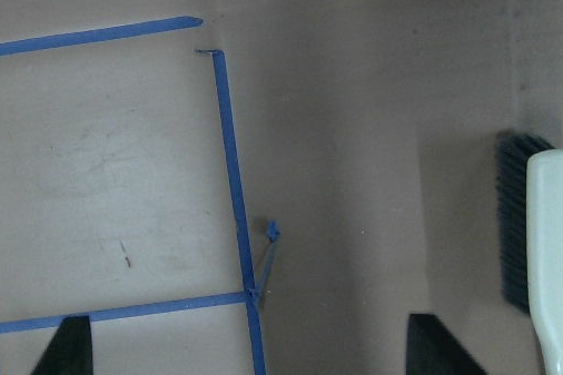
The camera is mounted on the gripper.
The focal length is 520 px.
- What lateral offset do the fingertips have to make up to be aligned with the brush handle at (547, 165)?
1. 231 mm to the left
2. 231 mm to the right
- 2
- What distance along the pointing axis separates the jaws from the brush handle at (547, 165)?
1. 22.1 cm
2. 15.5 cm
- 1
